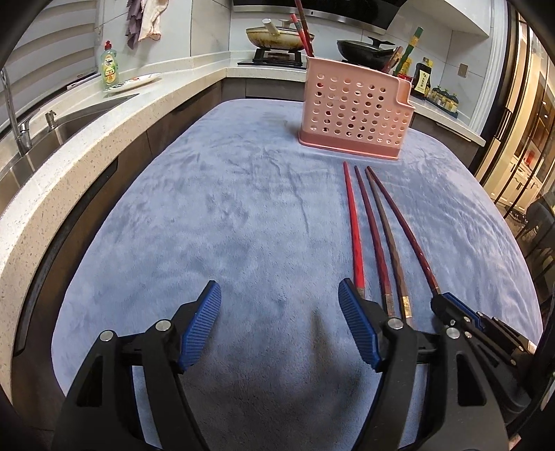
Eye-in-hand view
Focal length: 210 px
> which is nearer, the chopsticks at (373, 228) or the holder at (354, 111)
the chopsticks
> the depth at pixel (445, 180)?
about 31 cm
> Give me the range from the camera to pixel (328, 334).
about 14 cm
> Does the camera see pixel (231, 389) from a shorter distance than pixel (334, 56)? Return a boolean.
true
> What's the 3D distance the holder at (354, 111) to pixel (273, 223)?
about 22 cm
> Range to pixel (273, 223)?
about 21 cm
